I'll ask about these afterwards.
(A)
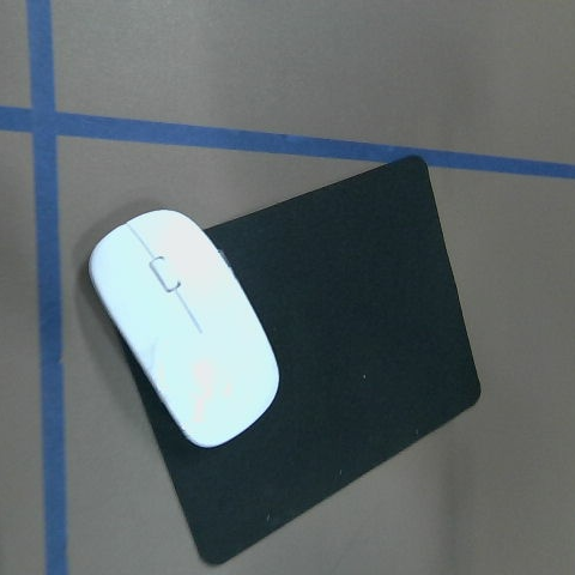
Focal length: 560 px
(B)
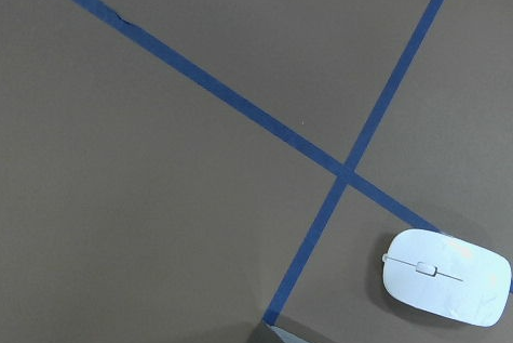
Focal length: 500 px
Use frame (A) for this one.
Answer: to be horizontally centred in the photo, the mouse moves right.
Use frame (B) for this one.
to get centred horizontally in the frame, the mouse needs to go left.
